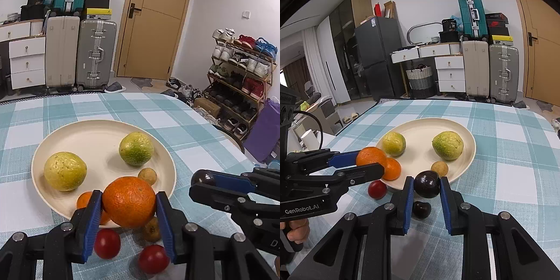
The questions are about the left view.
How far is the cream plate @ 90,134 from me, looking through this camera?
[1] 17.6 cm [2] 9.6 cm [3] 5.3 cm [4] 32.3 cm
[4]
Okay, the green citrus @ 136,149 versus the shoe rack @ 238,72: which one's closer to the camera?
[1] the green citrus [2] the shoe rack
[1]
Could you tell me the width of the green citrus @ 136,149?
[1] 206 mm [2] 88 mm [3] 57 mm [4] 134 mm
[3]
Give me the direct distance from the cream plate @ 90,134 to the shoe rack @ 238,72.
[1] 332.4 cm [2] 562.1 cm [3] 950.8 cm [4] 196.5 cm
[4]
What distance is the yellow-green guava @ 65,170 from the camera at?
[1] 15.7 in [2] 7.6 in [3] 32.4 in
[2]
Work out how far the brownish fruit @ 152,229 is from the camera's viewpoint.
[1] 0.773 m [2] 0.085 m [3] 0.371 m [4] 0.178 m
[4]
